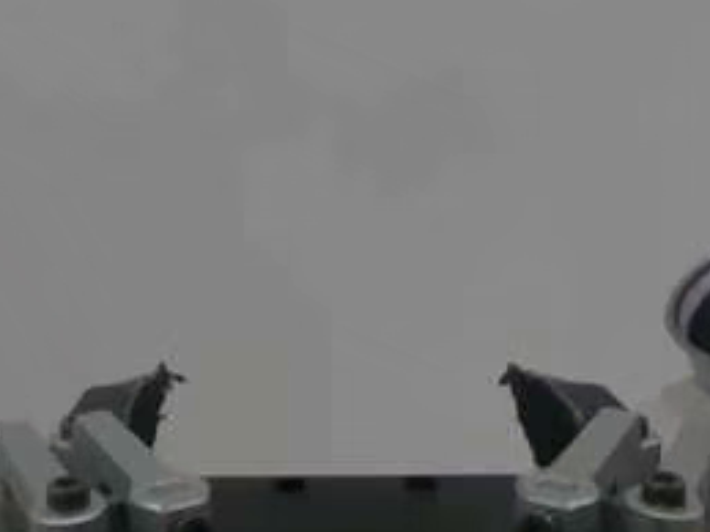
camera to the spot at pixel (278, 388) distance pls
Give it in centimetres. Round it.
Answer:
65
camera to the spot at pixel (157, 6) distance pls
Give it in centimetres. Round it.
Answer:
60
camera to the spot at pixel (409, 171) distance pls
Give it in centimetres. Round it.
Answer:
64
